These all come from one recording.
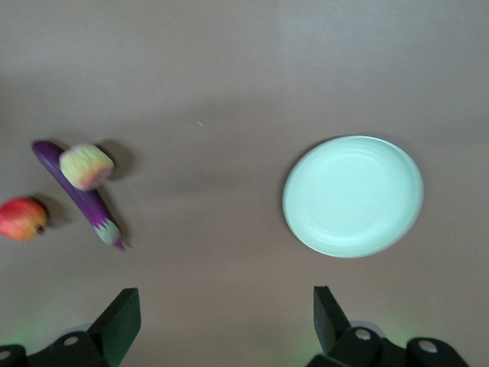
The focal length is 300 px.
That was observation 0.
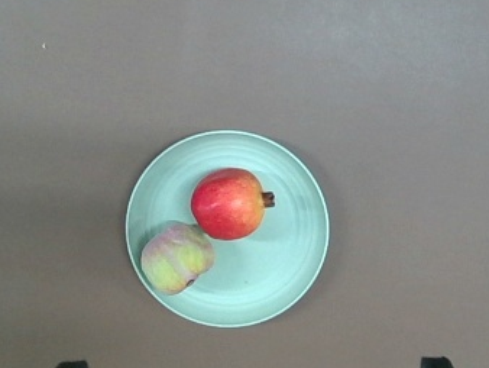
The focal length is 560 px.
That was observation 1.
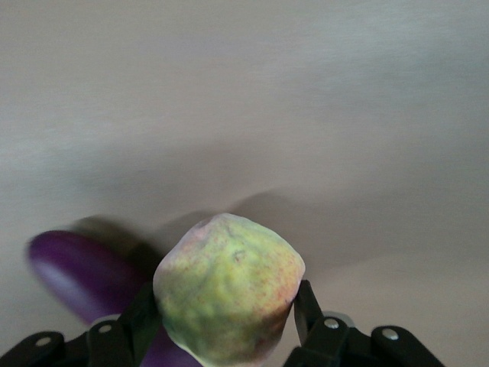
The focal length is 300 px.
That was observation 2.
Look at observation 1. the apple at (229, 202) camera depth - 0.55 m.
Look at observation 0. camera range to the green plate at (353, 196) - 0.51 m.
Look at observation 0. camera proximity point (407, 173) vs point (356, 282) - Point (407, 173).
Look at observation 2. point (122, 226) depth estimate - 0.19 m.
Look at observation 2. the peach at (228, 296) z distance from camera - 0.12 m.
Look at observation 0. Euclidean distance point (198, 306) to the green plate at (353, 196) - 0.40 m.
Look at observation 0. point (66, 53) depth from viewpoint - 0.47 m.
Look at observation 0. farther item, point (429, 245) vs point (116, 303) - Point (429, 245).
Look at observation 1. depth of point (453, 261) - 0.64 m.
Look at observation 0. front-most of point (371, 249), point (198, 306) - Point (371, 249).
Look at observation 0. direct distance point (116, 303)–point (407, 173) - 0.48 m.
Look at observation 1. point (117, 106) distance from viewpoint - 0.63 m.
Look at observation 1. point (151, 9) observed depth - 0.61 m.
